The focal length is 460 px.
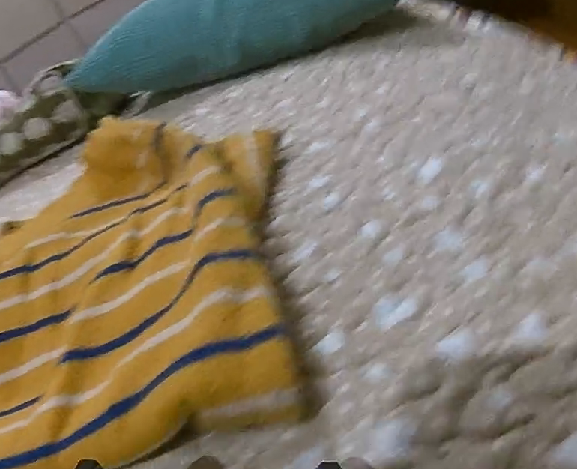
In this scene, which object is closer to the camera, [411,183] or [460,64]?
[411,183]

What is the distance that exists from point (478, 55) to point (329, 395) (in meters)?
0.36

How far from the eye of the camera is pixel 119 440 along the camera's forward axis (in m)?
0.15

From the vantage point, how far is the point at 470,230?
0.20 meters

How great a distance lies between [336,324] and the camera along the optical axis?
0.18 metres

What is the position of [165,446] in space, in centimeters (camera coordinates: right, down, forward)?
(-4.6, 8.0, 15.7)

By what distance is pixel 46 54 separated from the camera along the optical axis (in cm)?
215.2

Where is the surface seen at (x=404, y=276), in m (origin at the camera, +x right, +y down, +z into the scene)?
(0.049, 0.016, 0.192)

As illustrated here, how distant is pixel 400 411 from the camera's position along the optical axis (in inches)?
5.56

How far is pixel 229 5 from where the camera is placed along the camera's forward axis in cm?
49.4

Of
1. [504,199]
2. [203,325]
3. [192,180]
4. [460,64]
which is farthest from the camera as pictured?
[460,64]

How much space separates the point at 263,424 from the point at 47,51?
260.5 cm

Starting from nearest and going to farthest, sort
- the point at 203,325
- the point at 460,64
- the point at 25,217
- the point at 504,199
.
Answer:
1. the point at 203,325
2. the point at 504,199
3. the point at 460,64
4. the point at 25,217

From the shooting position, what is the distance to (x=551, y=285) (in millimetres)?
164

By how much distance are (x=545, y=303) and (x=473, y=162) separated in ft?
0.36

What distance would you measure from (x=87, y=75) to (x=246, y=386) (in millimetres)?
498

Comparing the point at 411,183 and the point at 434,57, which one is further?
the point at 434,57

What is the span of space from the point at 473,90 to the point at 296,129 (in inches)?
5.60

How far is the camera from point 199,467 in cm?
14.5

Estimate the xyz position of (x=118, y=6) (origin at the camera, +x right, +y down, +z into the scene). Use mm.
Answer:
(-792, -1233, 2074)

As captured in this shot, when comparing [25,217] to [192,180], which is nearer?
[192,180]

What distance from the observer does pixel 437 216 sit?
0.712 feet

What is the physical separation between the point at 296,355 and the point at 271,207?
11.5 cm
